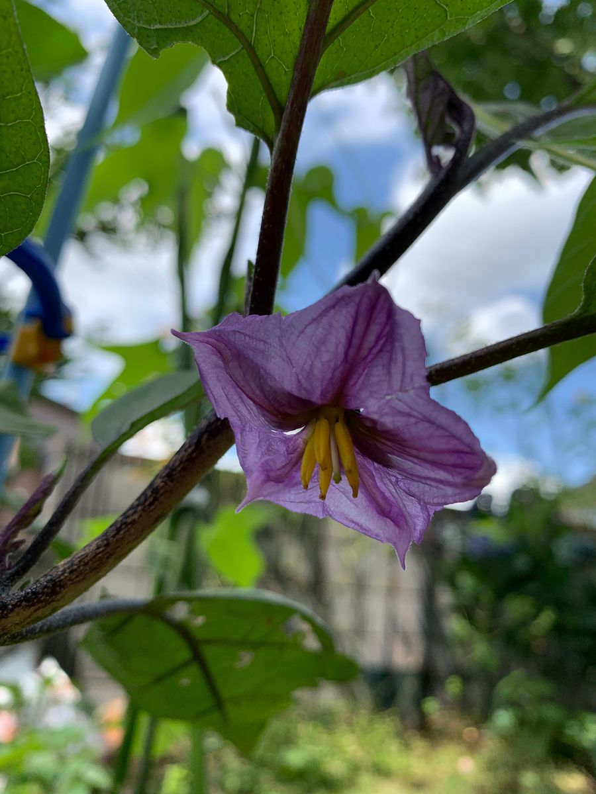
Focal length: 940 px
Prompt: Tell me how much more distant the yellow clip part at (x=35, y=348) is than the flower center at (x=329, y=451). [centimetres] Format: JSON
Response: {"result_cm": 9.5}

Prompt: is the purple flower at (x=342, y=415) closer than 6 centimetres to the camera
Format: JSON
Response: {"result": false}

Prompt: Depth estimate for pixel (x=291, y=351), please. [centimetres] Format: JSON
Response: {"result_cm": 13.5}

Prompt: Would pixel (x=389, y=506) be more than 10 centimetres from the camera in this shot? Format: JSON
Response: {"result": true}

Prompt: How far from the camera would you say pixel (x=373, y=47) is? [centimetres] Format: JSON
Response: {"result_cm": 14.6}

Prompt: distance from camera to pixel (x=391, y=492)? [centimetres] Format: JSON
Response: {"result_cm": 14.8}

